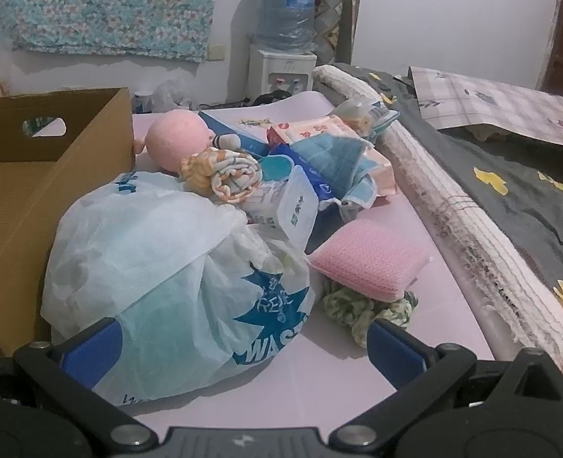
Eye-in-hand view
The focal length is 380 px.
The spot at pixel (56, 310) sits 0.22 m from the camera.
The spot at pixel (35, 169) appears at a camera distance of 0.48 m.
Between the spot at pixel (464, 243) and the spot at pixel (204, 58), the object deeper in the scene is the spot at pixel (204, 58).
